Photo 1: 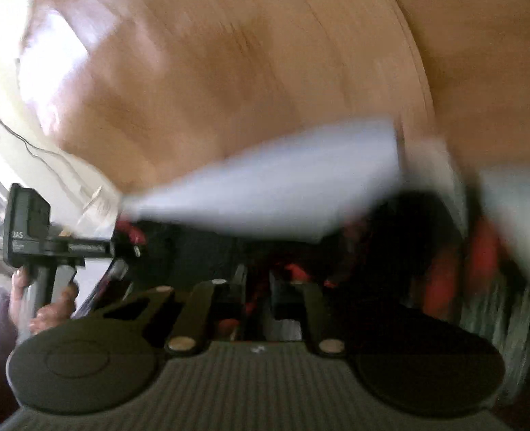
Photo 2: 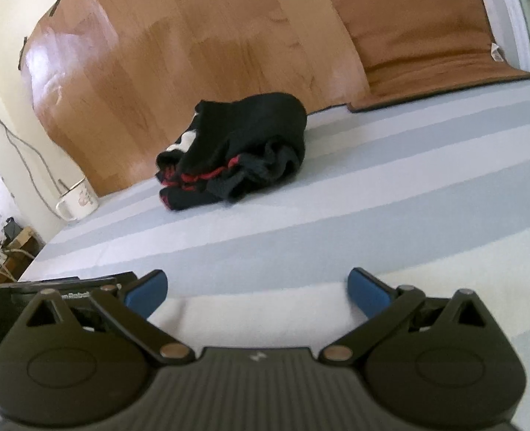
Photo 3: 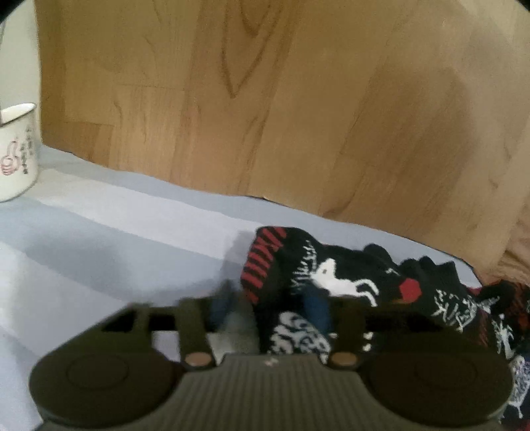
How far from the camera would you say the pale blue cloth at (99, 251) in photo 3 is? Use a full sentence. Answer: The distance from the camera to the pale blue cloth at (99, 251) in photo 3 is 15.9 cm.
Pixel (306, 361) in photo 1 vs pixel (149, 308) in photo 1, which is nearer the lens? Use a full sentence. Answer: Checking pixel (306, 361) in photo 1 against pixel (149, 308) in photo 1, the one with less depth is pixel (306, 361) in photo 1.
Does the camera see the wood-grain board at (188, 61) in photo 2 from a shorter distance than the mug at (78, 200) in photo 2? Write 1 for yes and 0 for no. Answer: 1
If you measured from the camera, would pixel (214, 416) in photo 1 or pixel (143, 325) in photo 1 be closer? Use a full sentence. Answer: Weighing pixel (214, 416) in photo 1 against pixel (143, 325) in photo 1 for camera distance, the nearer is pixel (214, 416) in photo 1.
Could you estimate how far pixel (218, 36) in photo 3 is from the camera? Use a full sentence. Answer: From where the picture was taken, pixel (218, 36) in photo 3 is about 17.9 cm away.
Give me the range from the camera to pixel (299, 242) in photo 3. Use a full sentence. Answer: From the lens, pixel (299, 242) in photo 3 is about 17.9 cm away.
